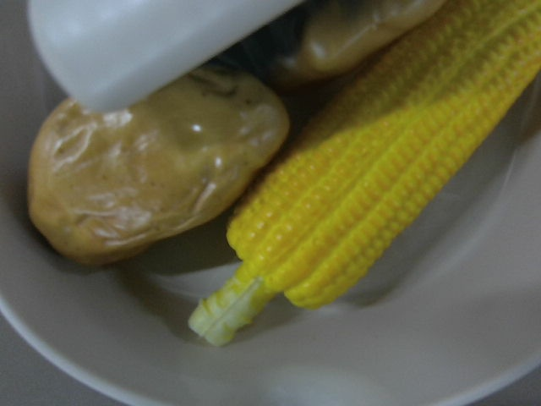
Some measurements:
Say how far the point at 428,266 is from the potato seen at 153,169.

0.11 metres.

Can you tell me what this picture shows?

A yellow ear of corn and shiny brown potato-like items sit in a pale bowl, with a smooth white object poking in at the top.

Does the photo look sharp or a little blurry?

It looks a little blurry.

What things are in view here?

Corn, potato-like items, a bowl, a white rounded object

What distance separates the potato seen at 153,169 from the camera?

0.12 metres.

